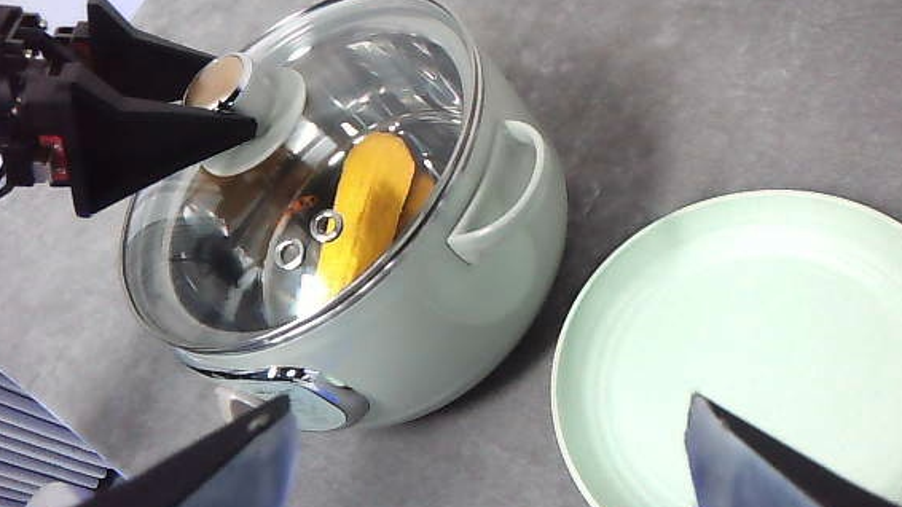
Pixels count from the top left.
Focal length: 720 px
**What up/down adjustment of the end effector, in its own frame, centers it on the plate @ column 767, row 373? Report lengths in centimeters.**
Shift 10.7 centimeters down.

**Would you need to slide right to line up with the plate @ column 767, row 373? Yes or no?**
Yes.

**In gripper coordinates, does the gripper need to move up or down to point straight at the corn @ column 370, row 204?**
The gripper should go down.

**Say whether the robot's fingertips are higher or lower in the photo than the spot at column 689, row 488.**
In the photo, the robot's fingertips appear higher than the spot at column 689, row 488.

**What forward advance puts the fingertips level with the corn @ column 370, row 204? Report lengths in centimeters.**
About 30.4 centimeters, forward only.

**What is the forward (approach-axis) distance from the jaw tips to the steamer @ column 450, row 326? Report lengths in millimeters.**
Roughly 223 millimeters ahead of the tips.

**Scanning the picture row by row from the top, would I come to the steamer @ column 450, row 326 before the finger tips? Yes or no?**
Yes.

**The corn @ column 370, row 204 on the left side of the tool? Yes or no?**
Yes.

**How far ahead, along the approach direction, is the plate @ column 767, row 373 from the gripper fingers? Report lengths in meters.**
That'd be 0.206 meters.

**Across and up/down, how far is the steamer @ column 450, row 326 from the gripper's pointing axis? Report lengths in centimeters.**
Move 2.1 centimeters left and 8.8 centimeters down.

